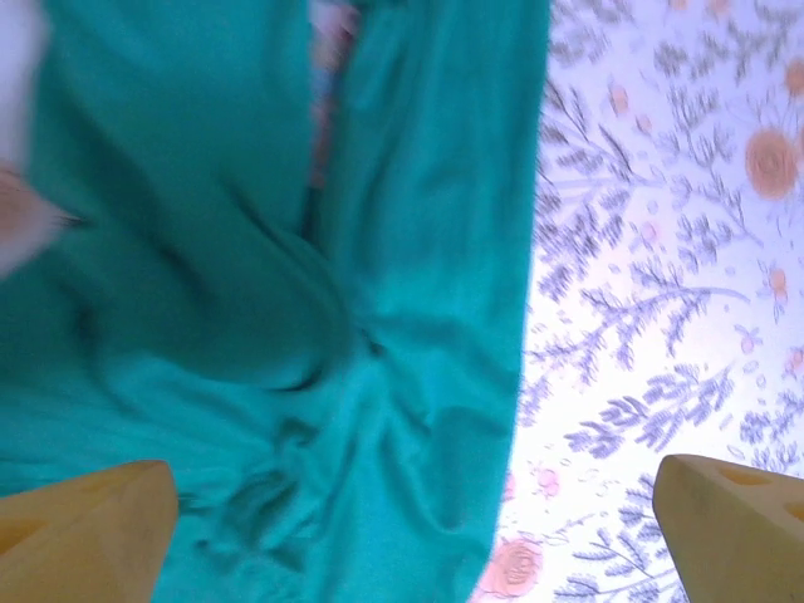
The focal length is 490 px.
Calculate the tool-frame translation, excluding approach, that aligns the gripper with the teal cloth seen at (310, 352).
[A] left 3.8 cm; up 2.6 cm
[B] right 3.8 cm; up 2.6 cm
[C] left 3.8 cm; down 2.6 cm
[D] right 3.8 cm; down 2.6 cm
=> C
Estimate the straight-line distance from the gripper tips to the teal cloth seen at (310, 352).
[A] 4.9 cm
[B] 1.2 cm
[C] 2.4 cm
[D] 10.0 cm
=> D
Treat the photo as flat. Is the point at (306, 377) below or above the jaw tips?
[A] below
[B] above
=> B
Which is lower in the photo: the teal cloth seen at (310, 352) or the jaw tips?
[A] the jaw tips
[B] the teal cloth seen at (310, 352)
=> A
